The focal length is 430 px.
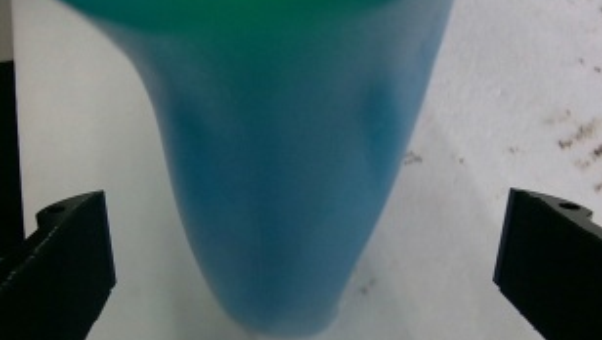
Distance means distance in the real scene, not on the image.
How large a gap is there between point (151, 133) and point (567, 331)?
16.4 cm

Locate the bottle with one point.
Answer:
[274,190]

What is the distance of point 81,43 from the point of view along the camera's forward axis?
0.22 metres

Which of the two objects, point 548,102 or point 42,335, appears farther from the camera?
point 548,102

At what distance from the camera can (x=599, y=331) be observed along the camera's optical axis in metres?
0.07

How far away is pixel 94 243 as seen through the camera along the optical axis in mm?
85

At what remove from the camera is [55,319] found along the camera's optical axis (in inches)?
2.67

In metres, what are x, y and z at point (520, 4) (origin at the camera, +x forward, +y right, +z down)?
(0.233, 0.113, -0.085)

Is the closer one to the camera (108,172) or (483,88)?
(108,172)

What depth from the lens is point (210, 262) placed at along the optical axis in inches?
6.05

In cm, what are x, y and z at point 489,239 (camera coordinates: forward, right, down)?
(16.7, 7.1, 2.6)

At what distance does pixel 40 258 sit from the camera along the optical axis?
65 millimetres

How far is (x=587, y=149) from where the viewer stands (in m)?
0.19

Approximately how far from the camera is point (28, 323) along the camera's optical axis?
0.196ft

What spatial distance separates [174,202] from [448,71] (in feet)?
0.46

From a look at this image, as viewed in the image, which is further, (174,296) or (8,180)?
(8,180)
